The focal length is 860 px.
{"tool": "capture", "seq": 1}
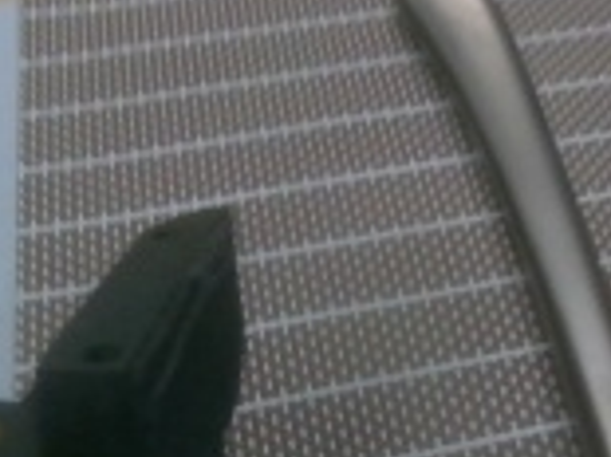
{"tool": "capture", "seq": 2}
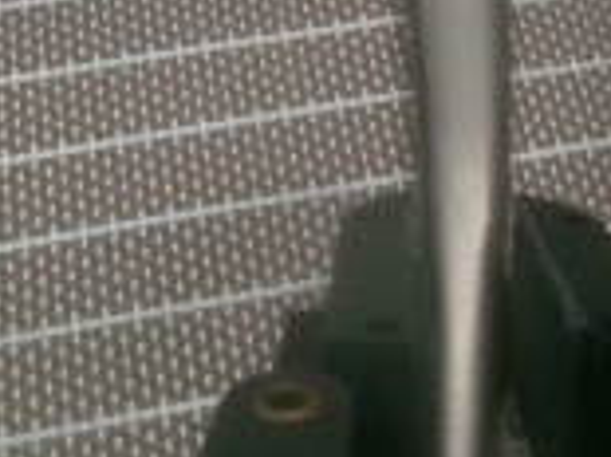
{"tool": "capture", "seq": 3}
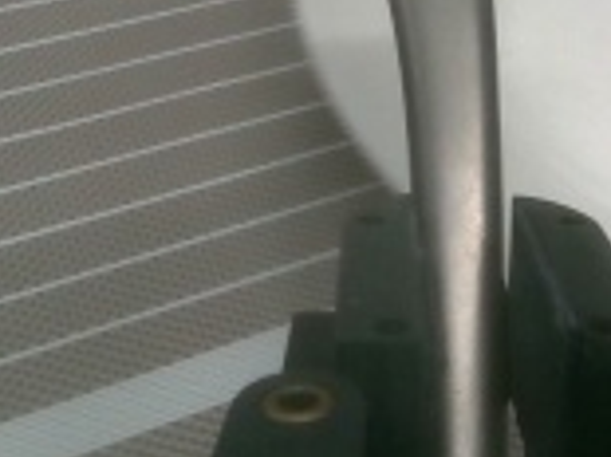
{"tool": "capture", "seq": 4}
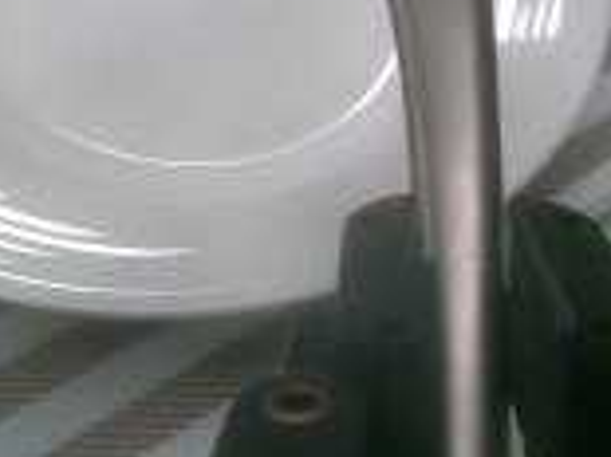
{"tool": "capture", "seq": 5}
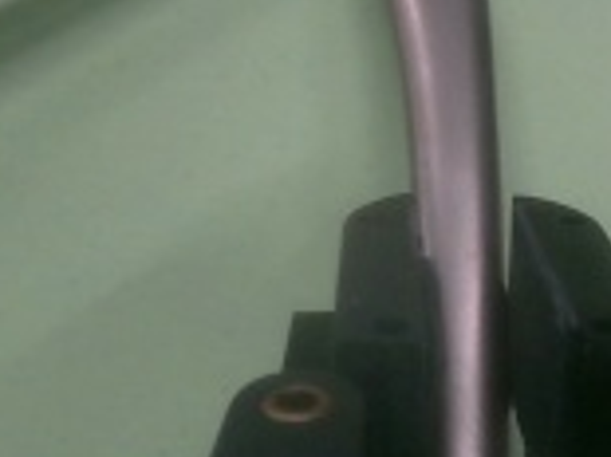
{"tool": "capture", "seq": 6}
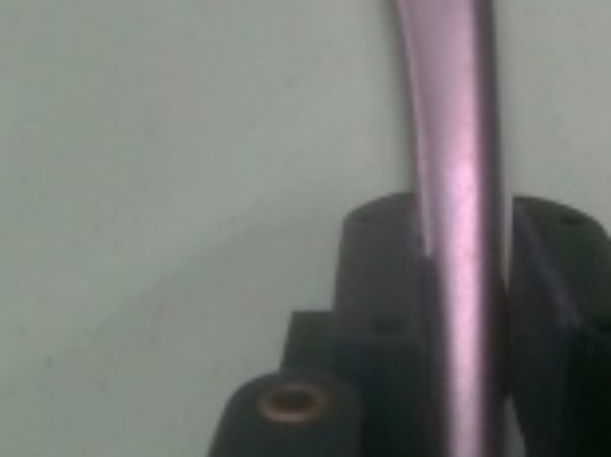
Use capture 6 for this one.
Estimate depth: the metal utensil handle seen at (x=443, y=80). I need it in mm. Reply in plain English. Roughly 110 mm.
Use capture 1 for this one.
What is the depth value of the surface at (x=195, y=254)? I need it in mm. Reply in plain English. Looks like 96 mm.
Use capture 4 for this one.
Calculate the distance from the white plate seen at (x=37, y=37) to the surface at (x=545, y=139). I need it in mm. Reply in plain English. The distance is about 132 mm.
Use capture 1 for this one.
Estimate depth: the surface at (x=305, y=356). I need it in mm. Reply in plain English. Somewhere near 136 mm.
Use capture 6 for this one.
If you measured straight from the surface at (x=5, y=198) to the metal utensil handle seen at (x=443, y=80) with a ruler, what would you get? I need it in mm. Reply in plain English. approx 59 mm
